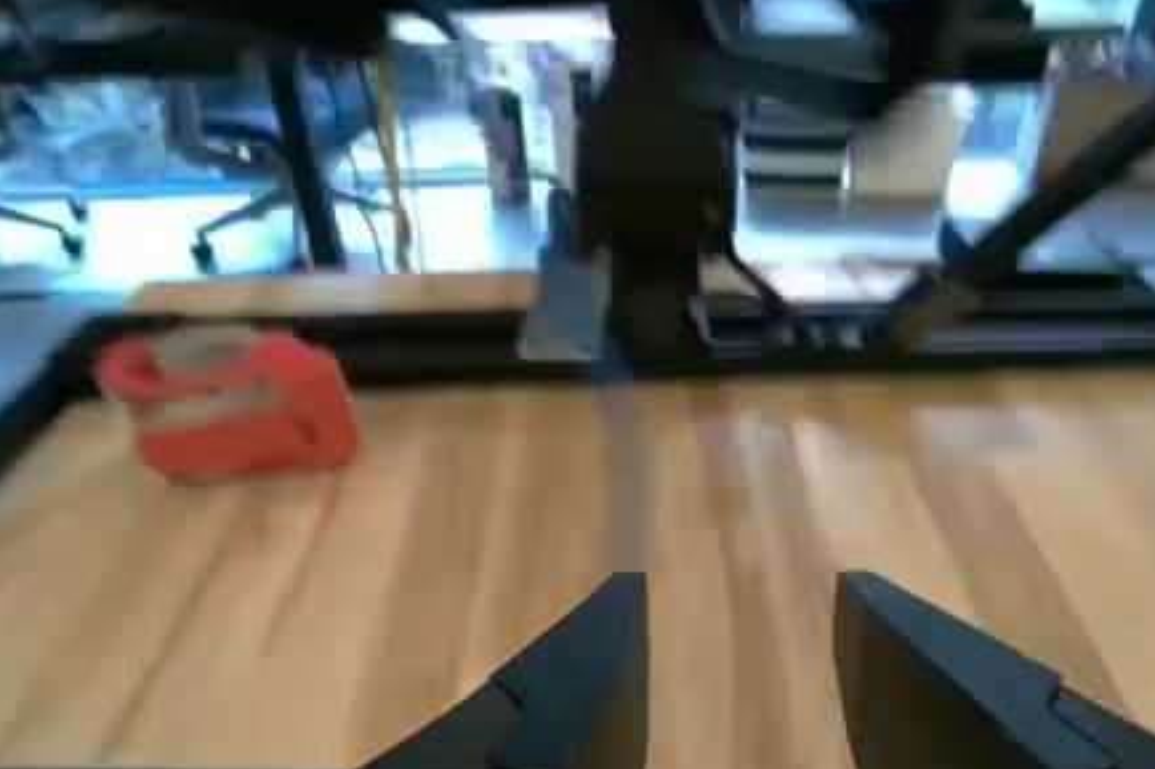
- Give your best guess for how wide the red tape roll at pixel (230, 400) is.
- 112 mm
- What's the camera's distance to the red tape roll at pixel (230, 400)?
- 447 mm
